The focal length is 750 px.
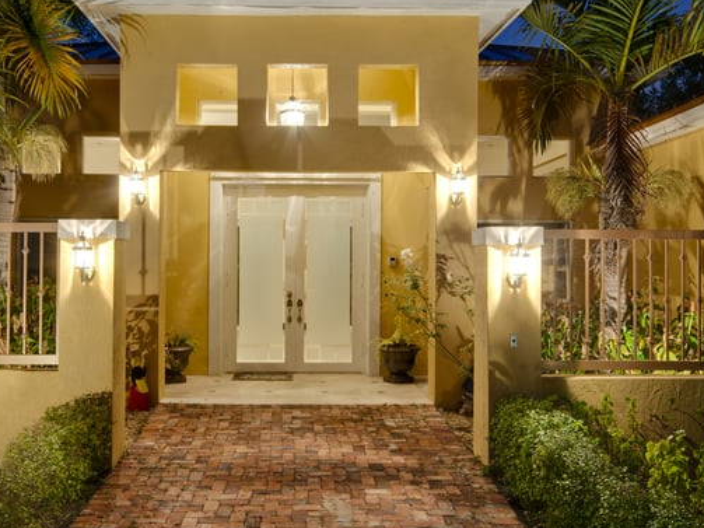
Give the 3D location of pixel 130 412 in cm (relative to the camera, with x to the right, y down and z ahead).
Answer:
(-266, 178, 890)

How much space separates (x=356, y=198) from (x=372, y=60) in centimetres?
266

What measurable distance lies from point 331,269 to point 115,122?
407 centimetres

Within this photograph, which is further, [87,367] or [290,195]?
[290,195]

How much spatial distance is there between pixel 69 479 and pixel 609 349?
557cm

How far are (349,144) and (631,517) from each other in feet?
19.9

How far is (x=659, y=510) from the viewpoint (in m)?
4.23

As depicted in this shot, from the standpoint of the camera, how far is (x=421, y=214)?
1158 cm

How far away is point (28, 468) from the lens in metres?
5.24

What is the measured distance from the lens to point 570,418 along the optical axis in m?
6.21

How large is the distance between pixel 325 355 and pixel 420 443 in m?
3.81

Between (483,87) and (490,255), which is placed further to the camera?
(483,87)

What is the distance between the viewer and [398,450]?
762cm

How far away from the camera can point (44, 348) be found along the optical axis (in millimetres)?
7855

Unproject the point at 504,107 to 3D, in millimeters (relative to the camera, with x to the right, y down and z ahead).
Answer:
(2392, -2469, 11949)

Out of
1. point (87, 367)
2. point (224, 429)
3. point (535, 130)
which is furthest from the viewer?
point (535, 130)

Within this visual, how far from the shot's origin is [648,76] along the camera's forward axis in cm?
853

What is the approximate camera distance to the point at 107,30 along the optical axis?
947cm

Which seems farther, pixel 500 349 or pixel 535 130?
pixel 535 130

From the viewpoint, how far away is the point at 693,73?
783 inches

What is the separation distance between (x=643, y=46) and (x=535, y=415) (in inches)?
186

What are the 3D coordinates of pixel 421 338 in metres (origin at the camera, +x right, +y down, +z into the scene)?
(1.02, 1.08, 11.08)

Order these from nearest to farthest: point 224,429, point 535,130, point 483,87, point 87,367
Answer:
point 87,367 < point 224,429 < point 535,130 < point 483,87
